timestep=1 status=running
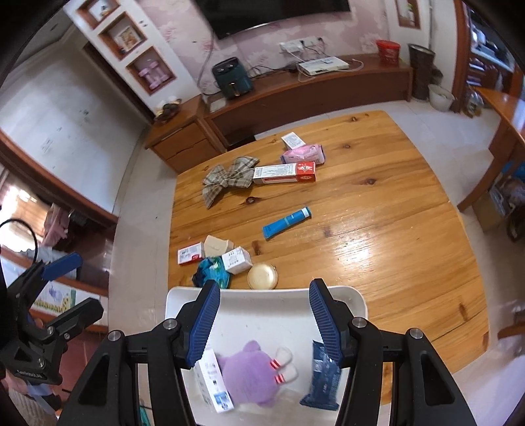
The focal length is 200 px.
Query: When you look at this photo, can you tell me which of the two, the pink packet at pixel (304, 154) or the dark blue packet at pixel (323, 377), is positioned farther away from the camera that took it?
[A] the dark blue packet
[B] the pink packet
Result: B
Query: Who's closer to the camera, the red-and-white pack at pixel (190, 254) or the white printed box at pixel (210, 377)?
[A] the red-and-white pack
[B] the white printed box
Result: B
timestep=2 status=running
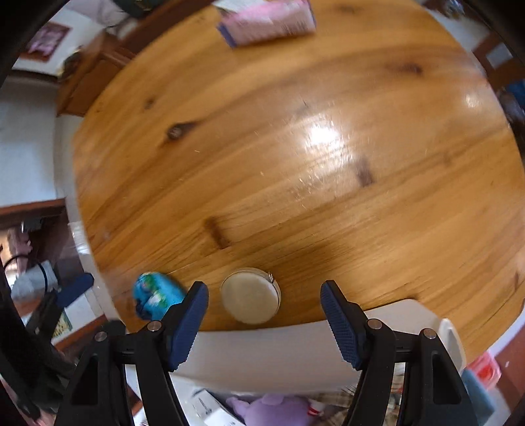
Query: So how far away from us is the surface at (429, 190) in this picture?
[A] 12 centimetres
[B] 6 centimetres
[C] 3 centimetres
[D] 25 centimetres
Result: A
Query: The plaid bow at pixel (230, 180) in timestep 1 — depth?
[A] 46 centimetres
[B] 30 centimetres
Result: A
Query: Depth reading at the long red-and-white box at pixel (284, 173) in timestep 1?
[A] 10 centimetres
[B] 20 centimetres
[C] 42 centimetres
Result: C
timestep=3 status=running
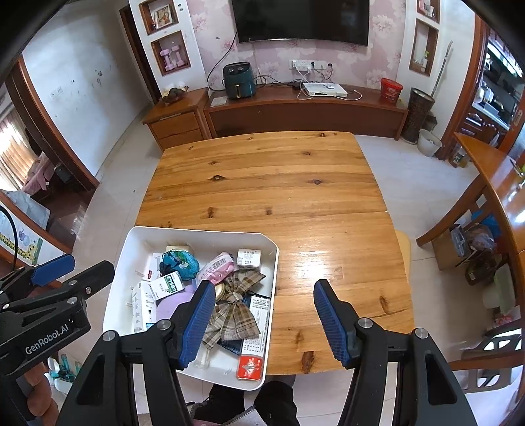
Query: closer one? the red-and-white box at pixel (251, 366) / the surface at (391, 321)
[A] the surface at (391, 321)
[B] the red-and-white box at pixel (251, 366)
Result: B
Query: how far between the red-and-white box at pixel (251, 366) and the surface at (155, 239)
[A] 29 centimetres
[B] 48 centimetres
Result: A
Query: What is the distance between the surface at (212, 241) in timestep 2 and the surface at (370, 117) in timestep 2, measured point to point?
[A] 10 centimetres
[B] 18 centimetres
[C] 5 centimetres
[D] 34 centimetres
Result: B
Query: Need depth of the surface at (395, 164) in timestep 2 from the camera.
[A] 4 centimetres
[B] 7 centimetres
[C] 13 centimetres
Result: C
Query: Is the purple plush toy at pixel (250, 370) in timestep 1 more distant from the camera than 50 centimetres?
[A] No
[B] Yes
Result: A
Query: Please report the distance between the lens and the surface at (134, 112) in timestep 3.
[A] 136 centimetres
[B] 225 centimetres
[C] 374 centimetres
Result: B
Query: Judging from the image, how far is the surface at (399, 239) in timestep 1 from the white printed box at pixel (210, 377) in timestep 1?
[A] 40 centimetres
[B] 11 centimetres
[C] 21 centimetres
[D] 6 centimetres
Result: A
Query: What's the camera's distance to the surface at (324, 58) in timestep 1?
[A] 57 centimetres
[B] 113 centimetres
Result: B
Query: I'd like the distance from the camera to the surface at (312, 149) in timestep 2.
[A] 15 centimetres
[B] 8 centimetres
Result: A
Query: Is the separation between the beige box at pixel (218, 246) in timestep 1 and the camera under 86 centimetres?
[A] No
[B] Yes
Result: B
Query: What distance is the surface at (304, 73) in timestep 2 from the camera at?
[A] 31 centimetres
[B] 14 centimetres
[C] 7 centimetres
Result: B
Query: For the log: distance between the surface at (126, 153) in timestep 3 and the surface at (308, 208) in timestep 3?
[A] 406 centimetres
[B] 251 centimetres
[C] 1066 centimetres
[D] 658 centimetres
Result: B
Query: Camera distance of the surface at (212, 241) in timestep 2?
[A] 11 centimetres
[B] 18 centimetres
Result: B
